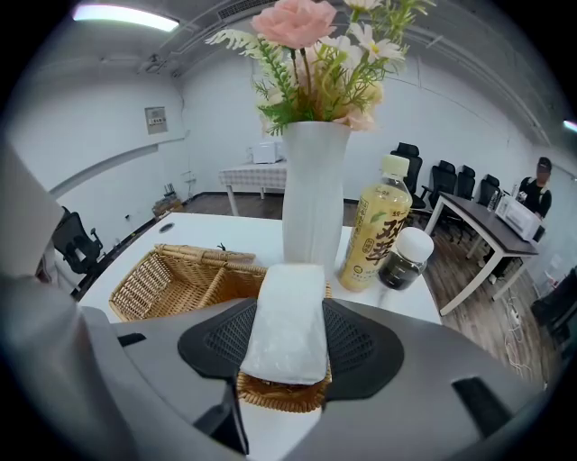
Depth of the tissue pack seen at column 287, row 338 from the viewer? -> 3 inches
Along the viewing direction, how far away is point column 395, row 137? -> 58 inches
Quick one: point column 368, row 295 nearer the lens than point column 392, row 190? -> No
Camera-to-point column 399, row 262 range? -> 7 inches
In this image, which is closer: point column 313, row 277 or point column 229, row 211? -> Point column 313, row 277
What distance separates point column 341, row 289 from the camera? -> 9 inches
